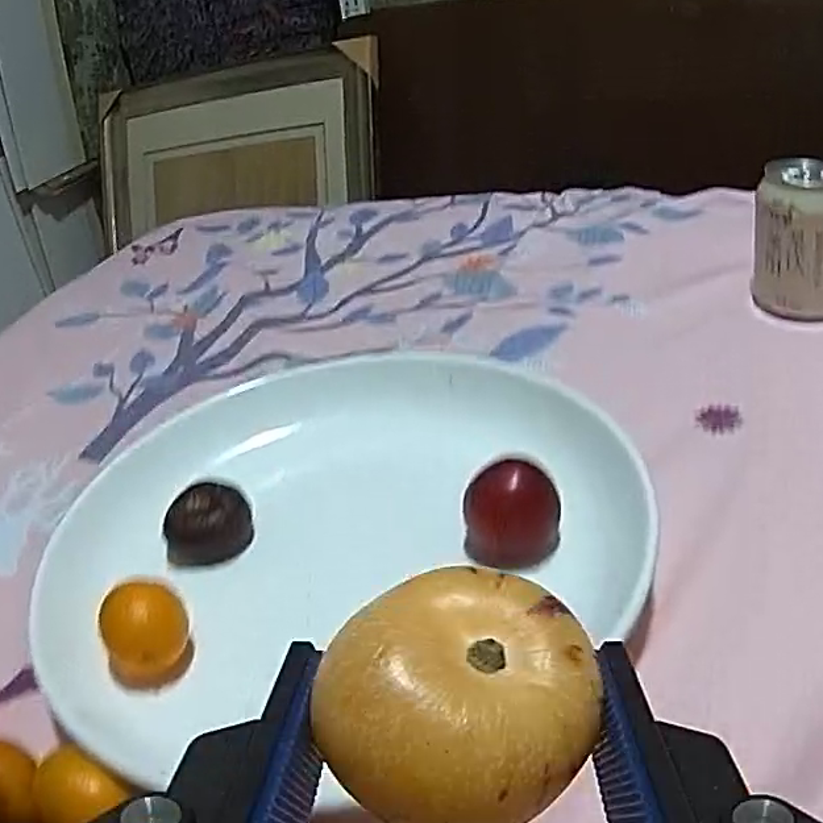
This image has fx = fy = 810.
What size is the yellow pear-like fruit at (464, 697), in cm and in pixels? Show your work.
Physical span ≈ 4.1 cm
Edge pixels: (358, 804), (559, 603)
Apparent span = √((559 - 358)² + (804 - 603)²) = 284 px
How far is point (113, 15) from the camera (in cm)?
154.0
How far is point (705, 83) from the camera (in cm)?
120.9
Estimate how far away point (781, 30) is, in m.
1.12
